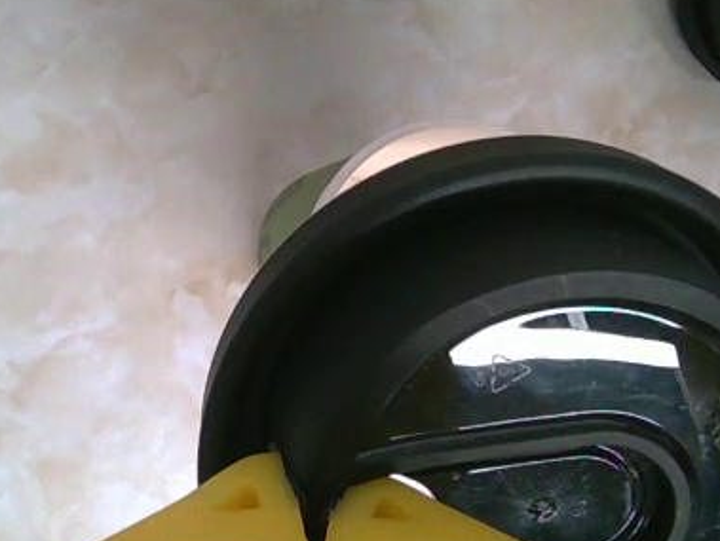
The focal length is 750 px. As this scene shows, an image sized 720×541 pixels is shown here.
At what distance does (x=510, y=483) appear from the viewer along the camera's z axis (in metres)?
0.098

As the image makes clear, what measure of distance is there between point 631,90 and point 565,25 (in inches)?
1.83

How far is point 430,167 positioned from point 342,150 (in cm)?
21.7

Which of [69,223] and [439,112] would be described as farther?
[439,112]

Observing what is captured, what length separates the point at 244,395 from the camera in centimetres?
9.6

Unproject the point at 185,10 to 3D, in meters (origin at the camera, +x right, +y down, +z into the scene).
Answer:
(-0.066, -0.099, 0.276)

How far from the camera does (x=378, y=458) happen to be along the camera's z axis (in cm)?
8.5

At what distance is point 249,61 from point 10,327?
0.134 m

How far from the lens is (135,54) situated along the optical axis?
0.271 metres

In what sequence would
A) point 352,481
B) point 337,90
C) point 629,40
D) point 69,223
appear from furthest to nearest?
point 629,40
point 337,90
point 69,223
point 352,481

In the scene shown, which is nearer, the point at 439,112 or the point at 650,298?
the point at 650,298

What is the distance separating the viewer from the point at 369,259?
0.092m

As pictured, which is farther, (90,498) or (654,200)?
(90,498)

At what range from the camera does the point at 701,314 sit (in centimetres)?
8.8

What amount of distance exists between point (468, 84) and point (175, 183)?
13.3cm

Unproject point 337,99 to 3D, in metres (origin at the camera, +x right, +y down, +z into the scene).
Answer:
(-0.009, -0.070, 0.302)

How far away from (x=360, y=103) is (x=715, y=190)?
7.60 inches

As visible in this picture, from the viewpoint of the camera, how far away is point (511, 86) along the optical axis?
0.331m

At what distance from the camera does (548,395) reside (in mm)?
93

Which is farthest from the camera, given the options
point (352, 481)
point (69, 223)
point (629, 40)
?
point (629, 40)

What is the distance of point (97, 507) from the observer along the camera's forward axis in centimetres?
28.2

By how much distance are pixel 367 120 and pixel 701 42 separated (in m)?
0.160

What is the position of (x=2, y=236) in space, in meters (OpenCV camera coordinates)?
(-0.129, -0.012, 0.260)
